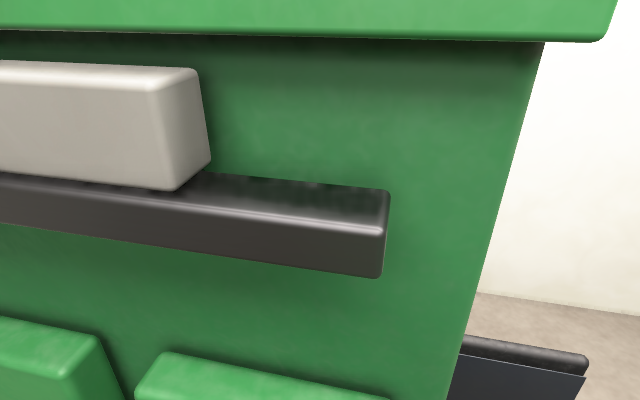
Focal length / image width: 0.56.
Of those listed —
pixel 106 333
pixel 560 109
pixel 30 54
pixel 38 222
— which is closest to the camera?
pixel 38 222

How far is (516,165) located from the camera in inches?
102.07

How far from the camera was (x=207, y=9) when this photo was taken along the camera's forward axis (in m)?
0.38

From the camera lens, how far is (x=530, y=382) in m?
1.57

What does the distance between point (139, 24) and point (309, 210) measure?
0.917 feet

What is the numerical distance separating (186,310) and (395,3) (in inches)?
25.58

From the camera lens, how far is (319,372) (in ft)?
2.38

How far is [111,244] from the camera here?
681 millimetres

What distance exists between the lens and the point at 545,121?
2414 millimetres

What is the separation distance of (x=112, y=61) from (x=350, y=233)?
40.6cm

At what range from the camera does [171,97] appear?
1.333 ft

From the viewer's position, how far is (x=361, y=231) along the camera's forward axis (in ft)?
1.24

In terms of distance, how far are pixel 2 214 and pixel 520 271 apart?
10.809 feet

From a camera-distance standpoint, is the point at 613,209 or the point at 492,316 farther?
the point at 492,316

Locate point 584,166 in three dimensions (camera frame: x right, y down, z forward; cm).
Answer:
(180.4, -22.8, 249.3)

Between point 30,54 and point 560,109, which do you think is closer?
point 30,54

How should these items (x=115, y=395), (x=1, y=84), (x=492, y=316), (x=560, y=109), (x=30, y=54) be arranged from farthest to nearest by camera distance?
1. (x=492, y=316)
2. (x=560, y=109)
3. (x=115, y=395)
4. (x=30, y=54)
5. (x=1, y=84)

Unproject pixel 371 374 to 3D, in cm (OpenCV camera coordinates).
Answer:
(9.7, 33.0, 69.2)

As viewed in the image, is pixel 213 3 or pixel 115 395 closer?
pixel 213 3

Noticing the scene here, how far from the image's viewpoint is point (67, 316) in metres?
0.83

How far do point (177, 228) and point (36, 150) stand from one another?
204 millimetres

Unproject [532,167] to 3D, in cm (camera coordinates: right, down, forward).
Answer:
(149.6, -22.9, 257.4)

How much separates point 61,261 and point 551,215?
9.782 ft
